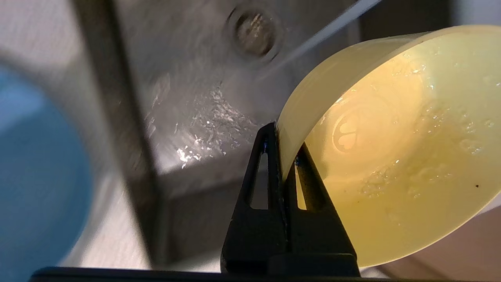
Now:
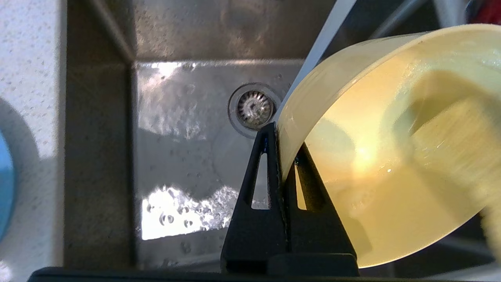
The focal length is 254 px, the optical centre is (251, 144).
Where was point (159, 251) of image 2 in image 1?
[178, 181]
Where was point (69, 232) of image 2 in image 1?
[129, 184]
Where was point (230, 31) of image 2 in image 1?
out of view
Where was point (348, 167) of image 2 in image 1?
[391, 121]
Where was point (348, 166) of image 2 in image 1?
[391, 121]
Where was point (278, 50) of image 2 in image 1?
out of view
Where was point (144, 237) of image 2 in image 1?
[162, 172]
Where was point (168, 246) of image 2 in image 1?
[185, 177]
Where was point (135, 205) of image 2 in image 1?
[148, 145]
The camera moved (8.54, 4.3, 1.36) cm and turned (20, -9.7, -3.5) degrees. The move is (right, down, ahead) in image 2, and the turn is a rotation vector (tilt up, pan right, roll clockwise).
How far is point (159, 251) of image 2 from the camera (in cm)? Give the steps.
In image 1: (178, 181)
Lens distortion: small
Without the rotation = (178, 181) rotated by (-20, 9.7, 3.5) degrees = (212, 274)
Shift in x = 212 - 159 = 53 px
Pixels from centre = 212 - 251 = -39 px
Depth = (focal length · move right - pixels from centre · move ahead) / shift = (254 · 8.54 - (-39) · 1.36) / 53 = (2169.16 - (-53.04)) / 53 = 2222.2 / 53 = 41.9 cm
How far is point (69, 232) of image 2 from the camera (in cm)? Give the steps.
In image 1: (129, 184)
Lens distortion: small
Without the rotation = (129, 184) rotated by (-20, 9.7, 3.5) degrees = (163, 271)
Shift in x = 163 - 69 = 94 px
Pixels from centre = 163 - 251 = -88 px
Depth = (focal length · move right - pixels from centre · move ahead) / shift = (254 · 8.54 - (-88) · 1.36) / 94 = (2169.16 - (-119.68)) / 94 = 2288.84 / 94 = 24.3 cm
